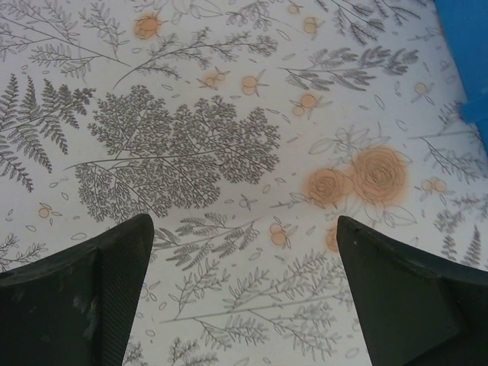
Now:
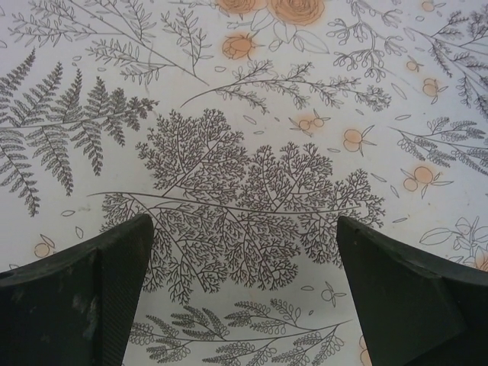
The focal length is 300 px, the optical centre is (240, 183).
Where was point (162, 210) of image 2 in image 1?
[117, 168]
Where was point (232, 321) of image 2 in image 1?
[181, 232]
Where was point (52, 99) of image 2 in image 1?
[17, 104]
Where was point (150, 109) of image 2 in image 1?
[91, 96]
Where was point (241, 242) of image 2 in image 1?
[177, 179]
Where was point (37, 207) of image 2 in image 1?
[31, 185]
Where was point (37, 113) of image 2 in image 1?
[9, 118]
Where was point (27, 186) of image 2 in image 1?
[20, 172]
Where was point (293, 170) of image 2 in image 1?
[206, 119]
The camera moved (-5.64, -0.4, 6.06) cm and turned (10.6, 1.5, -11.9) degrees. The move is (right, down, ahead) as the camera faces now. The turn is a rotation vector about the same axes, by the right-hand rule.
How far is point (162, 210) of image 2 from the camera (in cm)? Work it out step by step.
In image 1: (117, 168)
Lens distortion: small
Corrected for the turn = (117, 168) rotated by (-10.6, -1.5, 11.9) degrees = (108, 197)
Parallax in x = 108 - 162 = -54 px
Pixels from centre = 108 - 240 = -132 px
Depth = (focal length · move right - pixels from centre · move ahead) / parallax = (300 · (-5.64) - (-132) · 6.06) / (-54) = (-1692 - (-799.92)) / (-54) = -892.08 / (-54) = 16.5 cm
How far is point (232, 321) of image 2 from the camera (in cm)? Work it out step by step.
In image 1: (181, 232)
Lens distortion: small
Corrected for the turn = (181, 232) rotated by (-10.6, -1.5, 11.9) degrees = (155, 276)
Parallax in x = 155 - 232 = -77 px
Pixels from centre = 155 - 240 = -85 px
Depth = (focal length · move right - pixels from centre · move ahead) / parallax = (300 · (-5.64) - (-85) · 6.06) / (-77) = (-1692 - (-515.1)) / (-77) = -1176.9 / (-77) = 15.3 cm
